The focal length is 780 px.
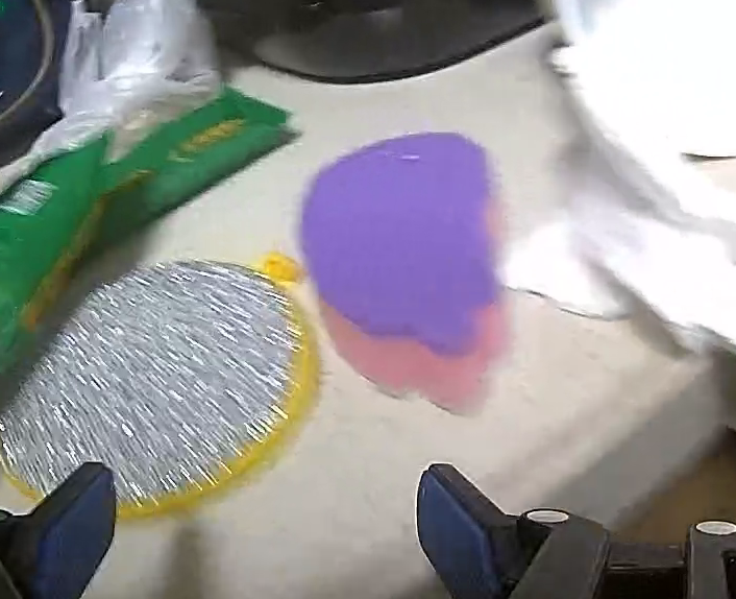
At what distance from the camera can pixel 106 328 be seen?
0.891 ft

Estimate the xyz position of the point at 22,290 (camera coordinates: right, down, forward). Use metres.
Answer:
(-0.113, -0.003, 0.237)

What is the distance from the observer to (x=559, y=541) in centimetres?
9.0

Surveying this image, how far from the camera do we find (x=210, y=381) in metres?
0.244

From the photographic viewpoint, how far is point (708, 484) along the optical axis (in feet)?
0.860

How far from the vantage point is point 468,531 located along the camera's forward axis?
10.6cm

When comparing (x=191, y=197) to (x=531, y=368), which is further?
(x=191, y=197)

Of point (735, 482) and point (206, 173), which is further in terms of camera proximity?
point (206, 173)

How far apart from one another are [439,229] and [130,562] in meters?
0.132

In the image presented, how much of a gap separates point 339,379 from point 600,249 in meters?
0.090

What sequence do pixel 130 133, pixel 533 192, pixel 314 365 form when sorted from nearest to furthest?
1. pixel 314 365
2. pixel 533 192
3. pixel 130 133

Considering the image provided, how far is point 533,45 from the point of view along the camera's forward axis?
1.252 ft

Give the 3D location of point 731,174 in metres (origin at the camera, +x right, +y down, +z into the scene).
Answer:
(0.142, -0.047, 0.275)

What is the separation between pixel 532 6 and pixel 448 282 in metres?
0.225

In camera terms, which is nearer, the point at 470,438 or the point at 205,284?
the point at 470,438

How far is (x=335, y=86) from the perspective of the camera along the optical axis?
0.393m

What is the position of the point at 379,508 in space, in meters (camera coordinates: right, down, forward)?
(0.004, 0.056, 0.204)

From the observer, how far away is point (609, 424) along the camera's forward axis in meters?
0.210

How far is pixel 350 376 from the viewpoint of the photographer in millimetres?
240

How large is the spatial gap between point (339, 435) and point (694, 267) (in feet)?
0.372

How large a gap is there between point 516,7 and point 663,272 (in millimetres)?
217

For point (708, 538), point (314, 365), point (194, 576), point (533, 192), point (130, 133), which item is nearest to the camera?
point (708, 538)
